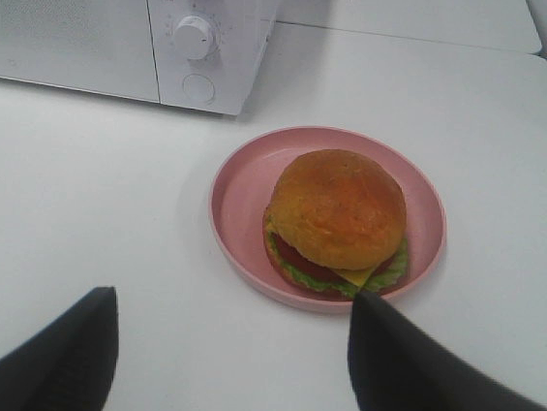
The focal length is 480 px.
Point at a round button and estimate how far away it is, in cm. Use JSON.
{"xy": [199, 88], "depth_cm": 51.6}
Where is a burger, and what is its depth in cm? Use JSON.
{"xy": [335, 217], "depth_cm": 33.9}
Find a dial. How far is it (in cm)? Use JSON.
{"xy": [195, 36], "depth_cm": 45.0}
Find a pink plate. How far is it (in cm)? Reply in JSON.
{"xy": [247, 176], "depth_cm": 47.1}
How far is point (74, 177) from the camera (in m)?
0.477
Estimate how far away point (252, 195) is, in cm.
46.0
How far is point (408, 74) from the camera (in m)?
0.598
